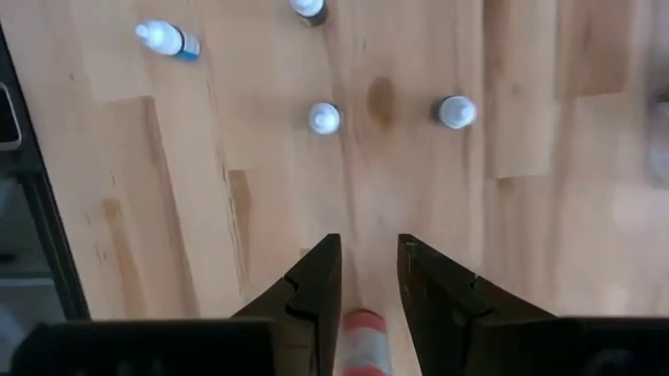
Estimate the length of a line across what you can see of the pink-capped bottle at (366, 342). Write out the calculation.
True size ≈ 3.2 cm
Edge pixels: (343, 342), (389, 342)
Size in the image = 389 - 343 = 46 px
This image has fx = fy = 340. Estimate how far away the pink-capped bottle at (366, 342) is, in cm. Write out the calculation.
Distance from the camera = focal length × true size / size in the image = 340 × 3.2 / 46 = 23.7 cm
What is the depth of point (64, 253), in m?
0.263
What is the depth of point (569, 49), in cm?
20.8
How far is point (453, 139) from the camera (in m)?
0.226
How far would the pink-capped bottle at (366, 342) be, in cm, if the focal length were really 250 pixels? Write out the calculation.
Distance from the camera = focal length × true size / size in the image = 250 × 3.2 / 46 = 17.4 cm
